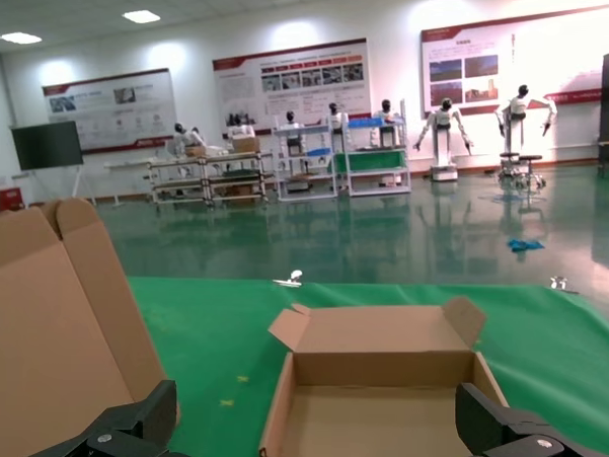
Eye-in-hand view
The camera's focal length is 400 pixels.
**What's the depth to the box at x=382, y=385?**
0.52 m

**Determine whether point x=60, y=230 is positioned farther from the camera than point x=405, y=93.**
no

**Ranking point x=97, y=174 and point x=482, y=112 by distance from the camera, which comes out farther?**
point x=97, y=174

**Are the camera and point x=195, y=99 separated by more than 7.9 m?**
no

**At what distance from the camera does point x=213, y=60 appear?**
6.00 m

